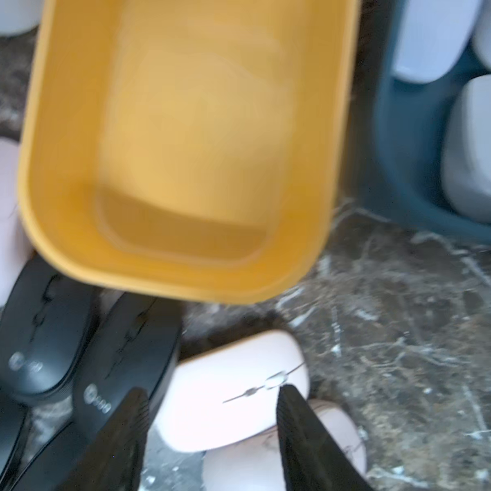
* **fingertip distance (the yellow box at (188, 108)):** 18.4 cm
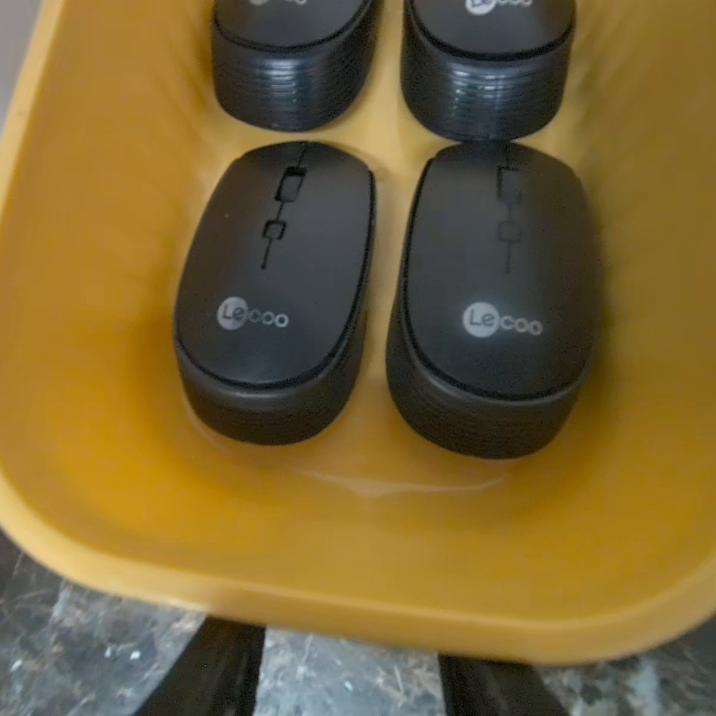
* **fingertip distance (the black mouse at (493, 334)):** 6.8 cm
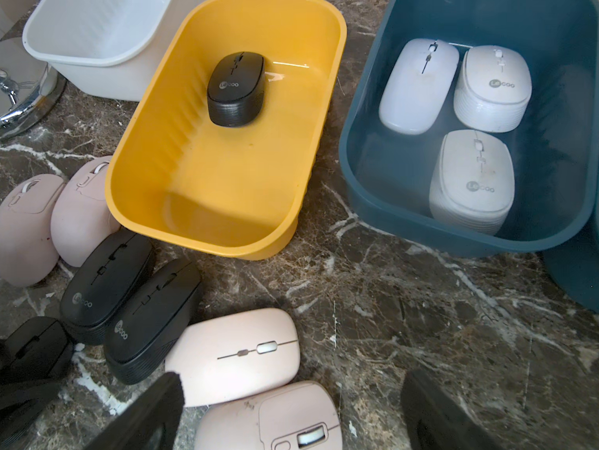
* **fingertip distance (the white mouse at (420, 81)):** 27.4 cm
